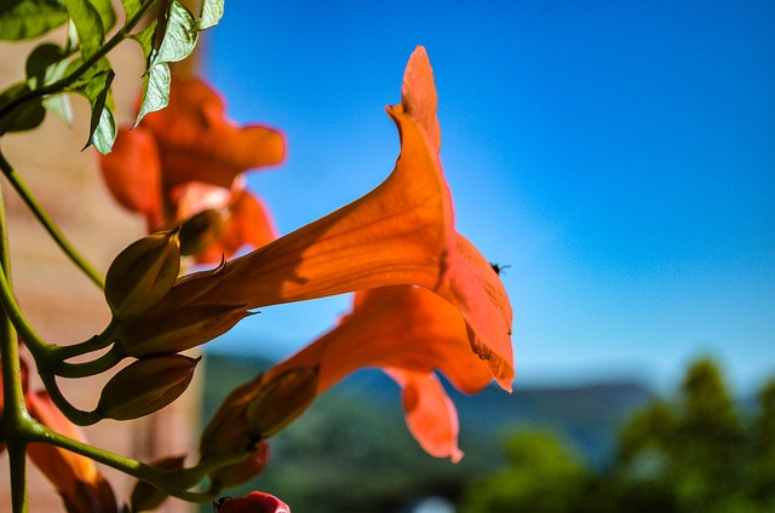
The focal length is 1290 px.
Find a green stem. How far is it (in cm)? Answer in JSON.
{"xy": [138, 468], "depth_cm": 24.7}
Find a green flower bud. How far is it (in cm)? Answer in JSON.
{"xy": [145, 386], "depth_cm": 24.0}
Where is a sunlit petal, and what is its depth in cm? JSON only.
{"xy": [429, 413], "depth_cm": 32.4}
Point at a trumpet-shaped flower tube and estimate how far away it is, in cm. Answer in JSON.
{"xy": [378, 246], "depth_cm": 25.1}
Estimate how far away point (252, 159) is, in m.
0.366
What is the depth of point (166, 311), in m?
0.242
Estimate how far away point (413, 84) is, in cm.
22.0
